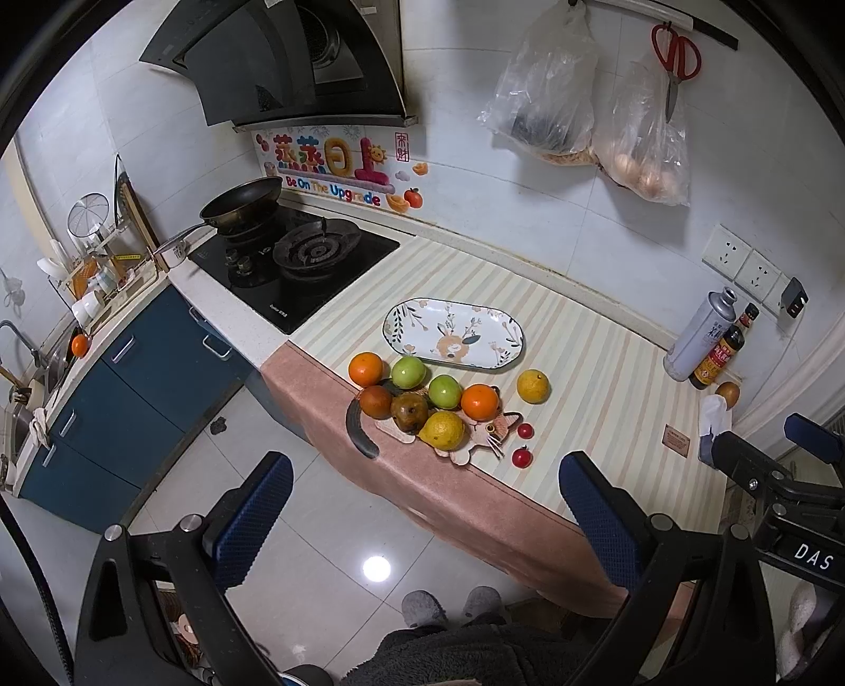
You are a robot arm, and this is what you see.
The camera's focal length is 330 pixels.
[request] Comparing the lemon at column 442, row 430 with the empty oval patterned plate at column 454, row 334, which is smaller in real life? Return JSON.
[reply] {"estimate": "lemon"}
[request] Toward the cat-shaped board at column 489, row 428, how far does the empty oval patterned plate at column 454, row 334 need to go in each camera direction: left/right, up/down, forward/back? (in centimeters) Positive means right and down and forward. Return JSON.
[reply] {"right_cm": 4.9, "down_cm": 16.8, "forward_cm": -11.5}
[request] Is the yellow citrus at column 534, row 387 less than 2.8 cm wide? Return JSON.
[reply] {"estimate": false}
[request] How do I get the lemon at column 442, row 430 to the location of the yellow citrus at column 534, row 387? Answer in camera directions: left/right, up/down, forward/back. (in centimeters) Count right and down and forward as positive. Return JSON.
[reply] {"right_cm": 15.9, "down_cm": -6.1, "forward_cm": 4.9}
[request] Does the brown pear at column 410, row 412 measure less than 10 cm in width? Return JSON.
[reply] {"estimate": true}
